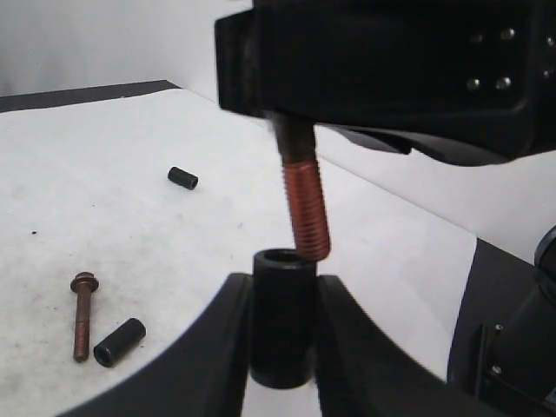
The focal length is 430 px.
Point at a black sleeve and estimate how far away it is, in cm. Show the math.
Position in the image: (284, 314)
Edges: (281, 389), (286, 249)
Size in pixels = sqrt((286 - 281)^2 + (389 - 249)^2) = 140 px
True size ≈ 3.5 cm
Distance from the camera = focal length * true size / size in pixels = 430 * 3.5 / 140 = 10.8 cm
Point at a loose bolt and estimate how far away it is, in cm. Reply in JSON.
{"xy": [82, 314], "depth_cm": 31.2}
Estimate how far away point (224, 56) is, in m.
0.092
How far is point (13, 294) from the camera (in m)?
0.321
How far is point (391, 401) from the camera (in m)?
0.062
